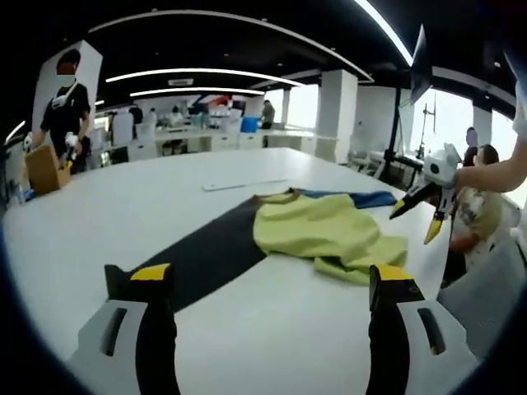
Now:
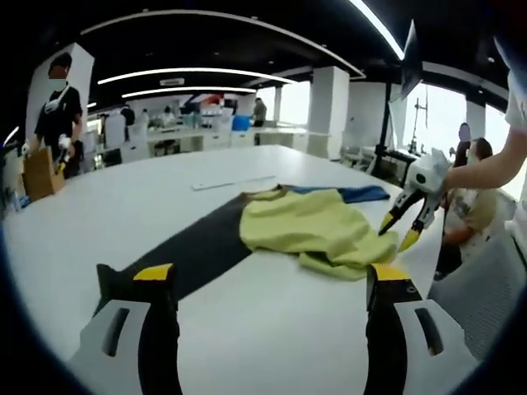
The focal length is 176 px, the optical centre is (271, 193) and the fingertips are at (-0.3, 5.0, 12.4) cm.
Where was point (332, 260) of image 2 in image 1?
[346, 265]
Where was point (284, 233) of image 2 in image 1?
[298, 237]
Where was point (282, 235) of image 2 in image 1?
[297, 239]
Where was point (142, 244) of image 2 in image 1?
[151, 245]
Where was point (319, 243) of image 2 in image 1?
[333, 248]
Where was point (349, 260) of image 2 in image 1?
[362, 265]
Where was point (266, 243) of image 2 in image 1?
[280, 247]
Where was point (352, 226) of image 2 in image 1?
[365, 232]
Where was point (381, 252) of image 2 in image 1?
[392, 258]
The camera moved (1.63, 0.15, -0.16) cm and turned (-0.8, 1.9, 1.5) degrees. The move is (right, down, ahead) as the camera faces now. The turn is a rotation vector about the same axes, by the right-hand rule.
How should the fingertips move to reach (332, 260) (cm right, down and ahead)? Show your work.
In image 1: (346, 265)
Lens distortion: too large to triangulate
Depth ≈ 23.6 cm
Right of the camera ≈ 9.1 cm
Down from the camera ≈ 10.0 cm
From the fingertips = (right, down, depth) − fingertips = (9.1, 10.0, 23.6) − (-0.3, 5.0, 12.4) = (9.4, 5.0, 11.2) cm
Would closing now pinch that exact spot? no
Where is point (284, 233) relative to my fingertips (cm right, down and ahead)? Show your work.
In image 1: (298, 237)
Lens distortion: small
Corrected for the turn = (298, 237) rotated by (0.8, -1.9, -1.5) degrees = (293, 234)
Disparity in x = 293 − 284 = 9 px, too small to triangulate
Depth ≈ 28.1 cm
Right of the camera ≈ 2.2 cm
Down from the camera ≈ 6.5 cm
From the fingertips = (right, down, depth) − fingertips = (2.2, 6.5, 28.1) − (-0.3, 5.0, 12.4) = (2.5, 1.5, 15.7) cm
Would closing now pinch that exact spot? no
